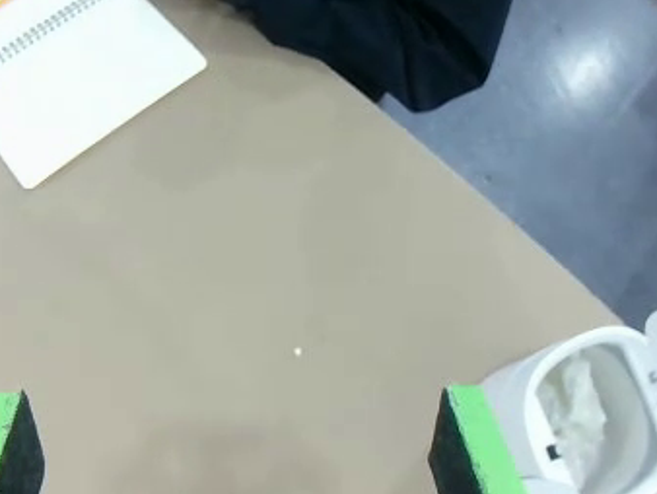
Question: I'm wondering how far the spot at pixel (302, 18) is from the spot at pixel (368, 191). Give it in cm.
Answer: Approximately 17.6 cm.

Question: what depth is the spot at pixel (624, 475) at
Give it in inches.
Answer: That's 19.9 in.

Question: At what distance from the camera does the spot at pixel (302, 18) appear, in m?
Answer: Approximately 0.646 m.

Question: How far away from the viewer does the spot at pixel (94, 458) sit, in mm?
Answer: It's about 537 mm away.

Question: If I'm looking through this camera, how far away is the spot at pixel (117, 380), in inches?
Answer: Depth: 22.0 in.

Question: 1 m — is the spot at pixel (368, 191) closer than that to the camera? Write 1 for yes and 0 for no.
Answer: 1

